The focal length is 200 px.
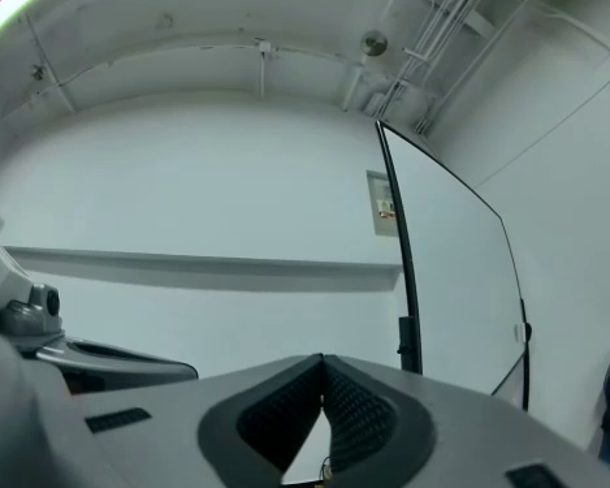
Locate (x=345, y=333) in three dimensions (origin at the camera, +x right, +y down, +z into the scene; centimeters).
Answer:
(24.2, 55.4, 111.7)

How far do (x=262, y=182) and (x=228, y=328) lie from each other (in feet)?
2.913

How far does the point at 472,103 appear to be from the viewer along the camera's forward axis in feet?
4.043

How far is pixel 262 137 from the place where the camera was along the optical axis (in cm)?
136.2

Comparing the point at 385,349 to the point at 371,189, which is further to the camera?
the point at 371,189

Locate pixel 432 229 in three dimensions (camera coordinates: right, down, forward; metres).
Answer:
(0.328, -0.041, 0.446)

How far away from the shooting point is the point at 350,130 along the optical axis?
62.90 inches

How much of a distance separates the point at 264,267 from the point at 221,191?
52.5 cm

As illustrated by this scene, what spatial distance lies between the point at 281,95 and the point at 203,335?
2.029 m

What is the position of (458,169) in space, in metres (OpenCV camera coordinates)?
(1.440, -0.734, 1.492)

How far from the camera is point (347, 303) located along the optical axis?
3.919 ft

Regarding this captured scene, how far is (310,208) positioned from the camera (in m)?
1.206

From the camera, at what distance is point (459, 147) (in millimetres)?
1455

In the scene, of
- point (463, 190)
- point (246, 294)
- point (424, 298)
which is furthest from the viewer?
point (246, 294)

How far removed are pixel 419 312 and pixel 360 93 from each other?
2.079m

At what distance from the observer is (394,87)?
58.27 inches

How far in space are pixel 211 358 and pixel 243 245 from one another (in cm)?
64.8

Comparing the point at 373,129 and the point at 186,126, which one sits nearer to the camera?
the point at 186,126

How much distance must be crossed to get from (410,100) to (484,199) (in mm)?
1219

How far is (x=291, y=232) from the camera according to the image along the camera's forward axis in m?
1.127

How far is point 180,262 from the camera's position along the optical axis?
1.093 metres

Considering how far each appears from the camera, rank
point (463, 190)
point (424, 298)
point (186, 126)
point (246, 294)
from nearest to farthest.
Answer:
point (424, 298), point (463, 190), point (246, 294), point (186, 126)
